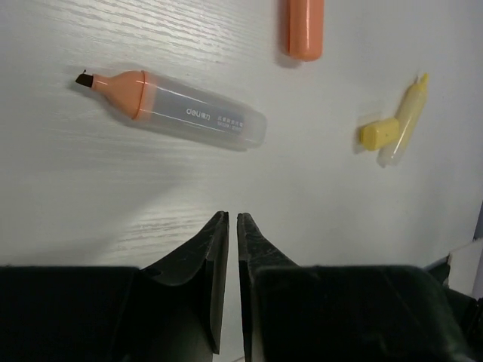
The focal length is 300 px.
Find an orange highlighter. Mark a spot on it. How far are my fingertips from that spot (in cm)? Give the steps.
Where the fingertips would meet: pixel (231, 217), depth ≈ 14.9 cm
Orange highlighter: pixel (306, 13), depth ≈ 17.5 cm
Ahead = object depth - fingertip depth = 17.5 - 14.9 = 2.6 cm
Right of the fingertips ≈ 4.3 cm
Down from the fingertips ≈ -11.9 cm
Straight-line distance = √(ahead² + right² + down²) = √(2.6² + 4.3² + (-11.9)²) = 12.9 cm
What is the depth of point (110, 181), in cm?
14.1
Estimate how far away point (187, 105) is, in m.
0.152
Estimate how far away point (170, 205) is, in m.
0.164
